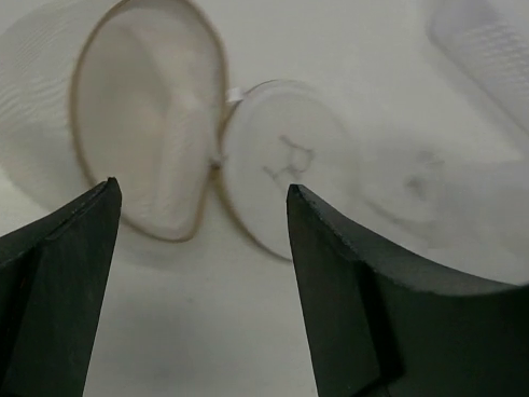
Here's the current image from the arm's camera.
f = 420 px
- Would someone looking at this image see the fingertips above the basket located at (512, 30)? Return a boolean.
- False.
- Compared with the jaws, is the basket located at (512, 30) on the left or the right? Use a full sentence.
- The basket located at (512, 30) lies to the gripper's right.
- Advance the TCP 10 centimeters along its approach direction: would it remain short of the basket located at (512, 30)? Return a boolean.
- true
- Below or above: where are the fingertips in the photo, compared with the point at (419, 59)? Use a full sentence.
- The fingertips appear below the point at (419, 59) in the photo.
